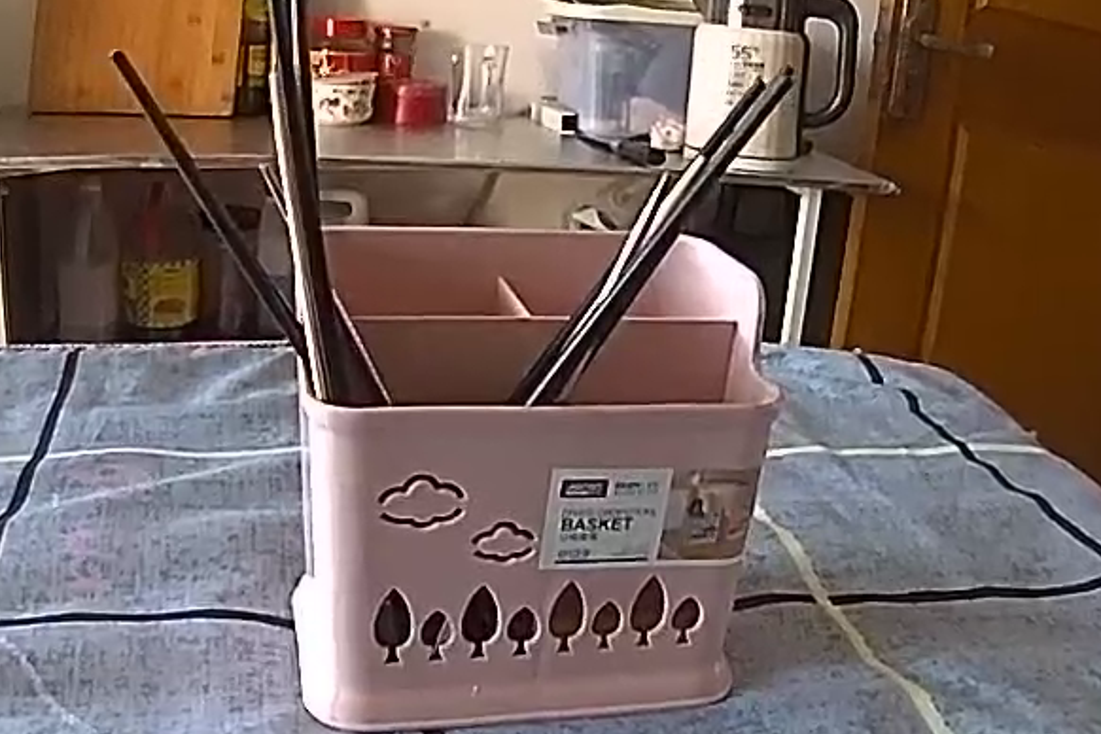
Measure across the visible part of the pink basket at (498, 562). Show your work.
Real span ≈ 14.1 cm
Edges: (305, 473), (755, 495)
Span in the image = √((755 - 305)² + (495 - 473)²) = 451 px
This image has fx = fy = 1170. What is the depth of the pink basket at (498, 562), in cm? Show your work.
Distance from the camera = focal length × real span / span in the image = 1170 × 14.1 / 451 = 36.6 cm
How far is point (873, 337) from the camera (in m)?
1.631
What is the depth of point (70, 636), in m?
0.391
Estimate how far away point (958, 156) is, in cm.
152.1
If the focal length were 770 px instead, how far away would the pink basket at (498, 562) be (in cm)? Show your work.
Distance from the camera = focal length × real span / span in the image = 770 × 14.1 / 451 = 24.1 cm
